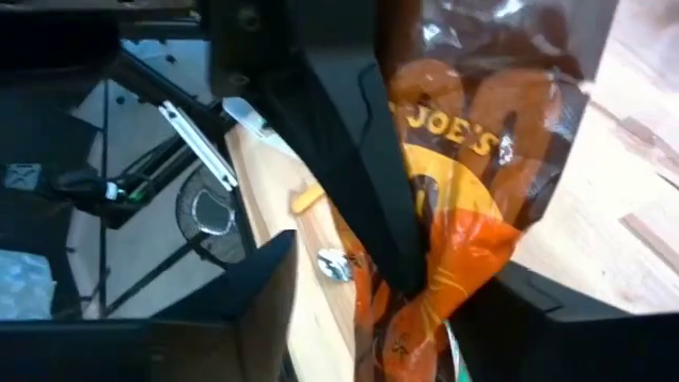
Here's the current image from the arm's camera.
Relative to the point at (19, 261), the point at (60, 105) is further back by 0.8 metres.
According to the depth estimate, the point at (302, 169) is 0.5 metres from the camera.
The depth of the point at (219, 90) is 0.1 metres.
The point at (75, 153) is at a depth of 2.7 metres.
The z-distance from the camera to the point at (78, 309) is 2.0 metres.
